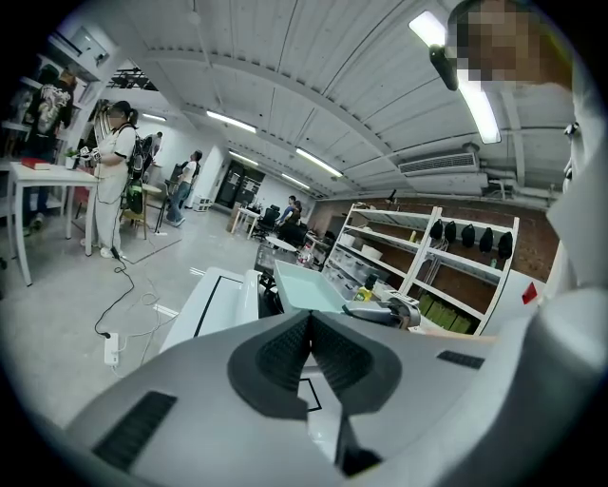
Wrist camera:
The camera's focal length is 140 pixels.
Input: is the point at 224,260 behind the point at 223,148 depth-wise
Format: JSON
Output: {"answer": false}
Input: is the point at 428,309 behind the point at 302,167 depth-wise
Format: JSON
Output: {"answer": false}
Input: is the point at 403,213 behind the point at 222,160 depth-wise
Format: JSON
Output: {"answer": false}
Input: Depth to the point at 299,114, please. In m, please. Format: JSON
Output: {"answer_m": 2.20}
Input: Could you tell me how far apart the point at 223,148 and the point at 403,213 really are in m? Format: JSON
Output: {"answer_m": 6.28}
